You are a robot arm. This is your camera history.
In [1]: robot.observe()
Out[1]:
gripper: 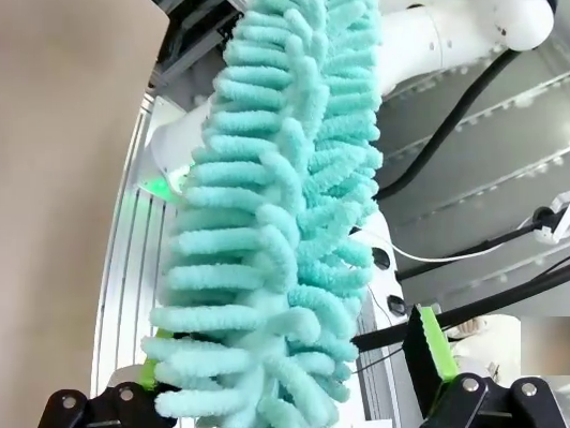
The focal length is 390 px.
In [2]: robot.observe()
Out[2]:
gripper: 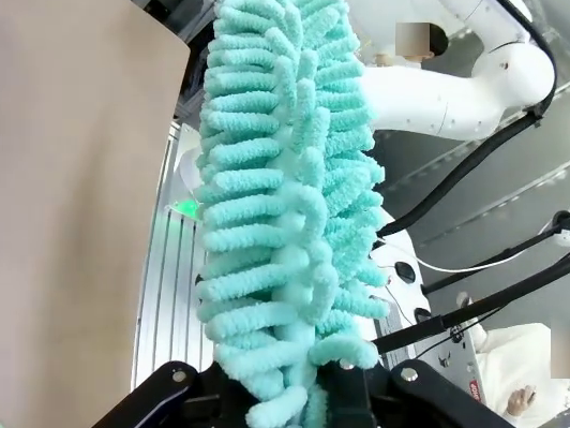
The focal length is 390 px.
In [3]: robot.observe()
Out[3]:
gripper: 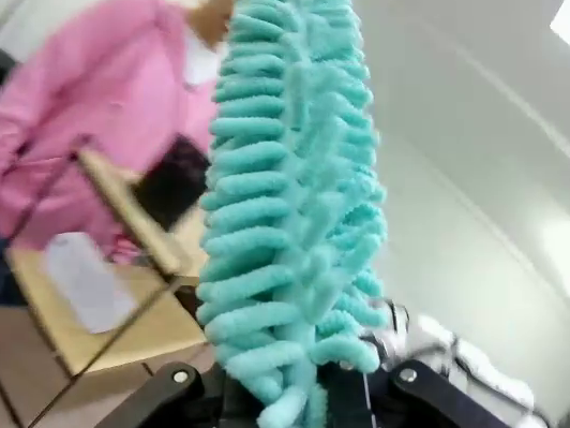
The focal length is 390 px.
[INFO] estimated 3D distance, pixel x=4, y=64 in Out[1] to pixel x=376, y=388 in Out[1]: 88.8 cm
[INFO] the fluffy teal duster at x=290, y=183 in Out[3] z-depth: 11.3 cm
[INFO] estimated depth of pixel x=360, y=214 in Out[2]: 12.6 cm
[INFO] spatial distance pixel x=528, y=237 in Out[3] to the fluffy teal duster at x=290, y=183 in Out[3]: 369.4 cm
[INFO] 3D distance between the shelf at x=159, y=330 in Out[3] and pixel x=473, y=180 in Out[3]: 338.1 cm
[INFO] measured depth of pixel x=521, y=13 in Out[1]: 41.2 cm
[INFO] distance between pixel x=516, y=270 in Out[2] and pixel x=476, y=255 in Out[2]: 29.1 cm
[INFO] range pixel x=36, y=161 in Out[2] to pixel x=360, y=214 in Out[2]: 42.7 cm
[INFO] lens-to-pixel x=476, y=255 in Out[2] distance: 226.9 cm
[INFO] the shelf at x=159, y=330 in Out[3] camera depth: 64.6 cm
